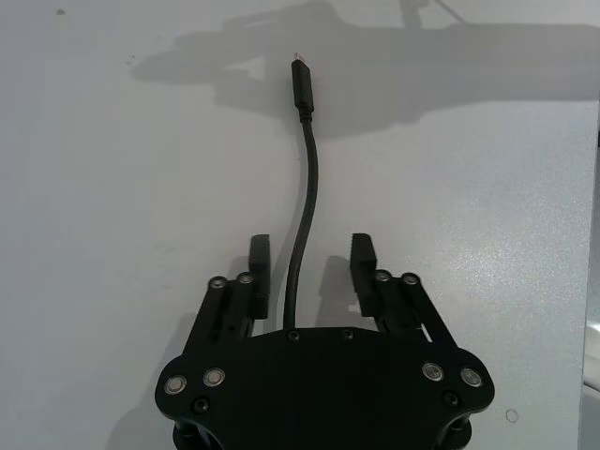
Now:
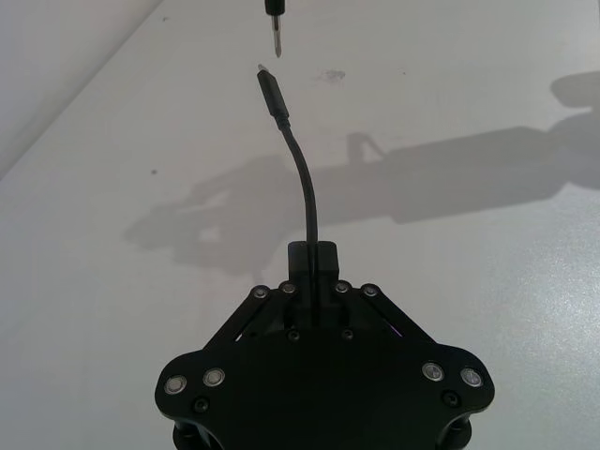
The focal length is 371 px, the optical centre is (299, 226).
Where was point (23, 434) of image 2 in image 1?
out of view
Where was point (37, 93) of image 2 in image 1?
out of view
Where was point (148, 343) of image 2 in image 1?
[55, 227]
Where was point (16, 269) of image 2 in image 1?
out of view
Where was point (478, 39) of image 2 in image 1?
out of view
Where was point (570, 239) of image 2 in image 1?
[563, 168]
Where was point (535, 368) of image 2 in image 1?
[511, 293]
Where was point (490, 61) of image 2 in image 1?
out of view
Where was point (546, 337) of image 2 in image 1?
[525, 264]
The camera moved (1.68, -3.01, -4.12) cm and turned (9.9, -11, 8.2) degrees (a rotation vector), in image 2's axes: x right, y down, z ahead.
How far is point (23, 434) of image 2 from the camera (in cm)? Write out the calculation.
Same point in image 1: out of view, so can't triangulate
Depth ≈ 24.9 cm
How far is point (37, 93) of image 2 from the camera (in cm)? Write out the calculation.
Same point in image 1: out of view, so can't triangulate
Depth ≈ 45.4 cm
